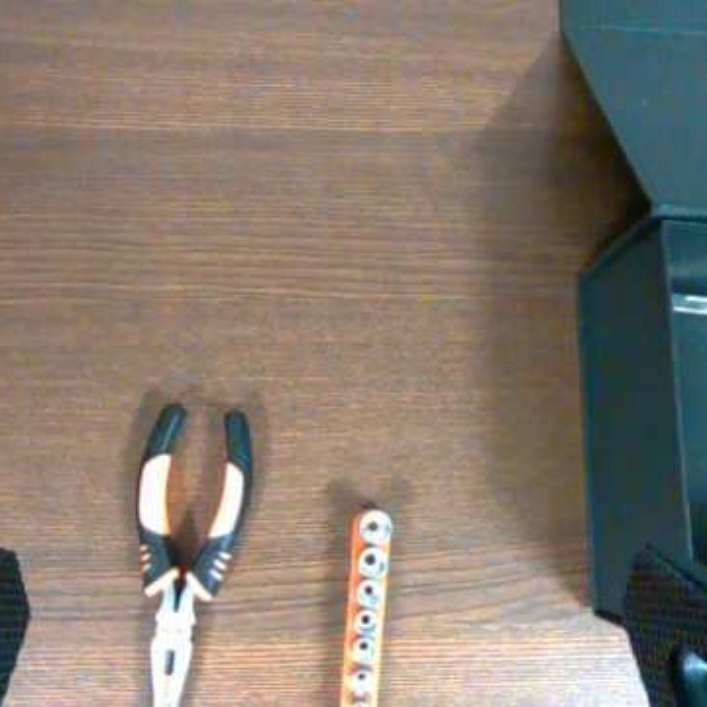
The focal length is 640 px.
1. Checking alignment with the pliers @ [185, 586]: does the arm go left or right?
Left
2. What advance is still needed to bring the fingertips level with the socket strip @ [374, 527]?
Roughly 17.0 centimetres
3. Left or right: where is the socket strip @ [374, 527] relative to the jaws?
Right
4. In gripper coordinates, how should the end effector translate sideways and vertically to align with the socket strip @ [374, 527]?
2.2 centimetres to the right, 13.9 centimetres down
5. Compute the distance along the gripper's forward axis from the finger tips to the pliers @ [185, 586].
Roughly 15.2 centimetres
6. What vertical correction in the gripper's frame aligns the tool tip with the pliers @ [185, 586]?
16.0 centimetres down
